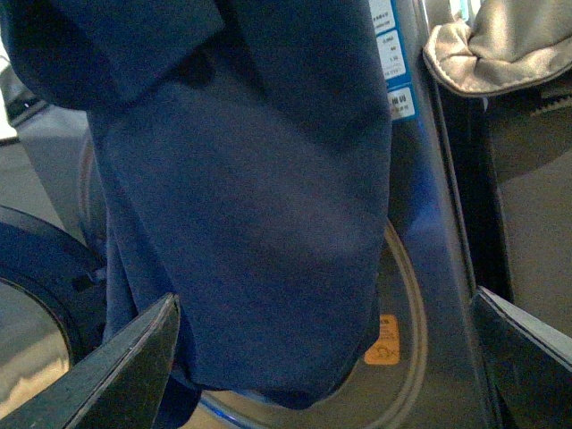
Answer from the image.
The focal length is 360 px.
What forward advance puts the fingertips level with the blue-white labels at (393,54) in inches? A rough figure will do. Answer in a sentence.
Only counting the approach direction, the blue-white labels at (393,54) is forward of the fingertip plane by 7 inches.
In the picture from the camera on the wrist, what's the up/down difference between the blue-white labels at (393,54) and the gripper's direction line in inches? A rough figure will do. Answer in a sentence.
The up/down move of the end effector in its own frame that lines it up with the blue-white labels at (393,54) is 2 inches up.
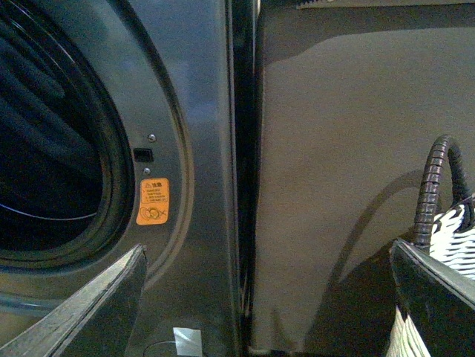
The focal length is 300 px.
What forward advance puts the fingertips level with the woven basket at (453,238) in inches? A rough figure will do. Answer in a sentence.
Only counting the approach direction, the woven basket at (453,238) is forward of the fingertip plane by 6 inches.
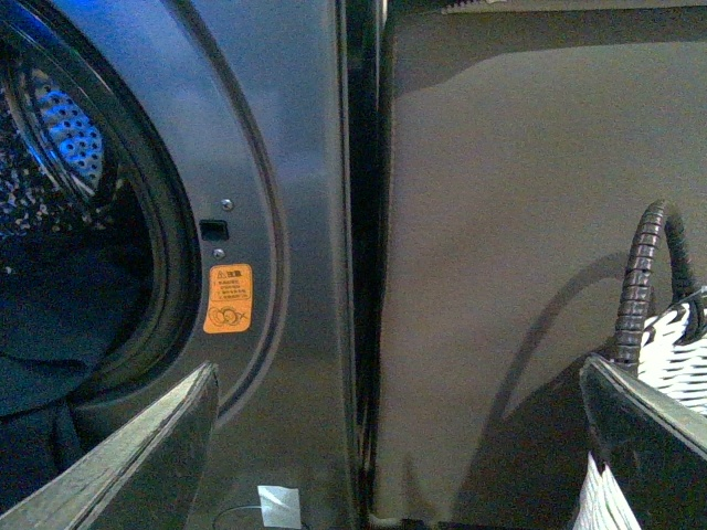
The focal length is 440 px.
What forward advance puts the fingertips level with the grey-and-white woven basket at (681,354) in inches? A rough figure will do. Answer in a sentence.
Only counting the approach direction, the grey-and-white woven basket at (681,354) is forward of the fingertip plane by 6 inches.
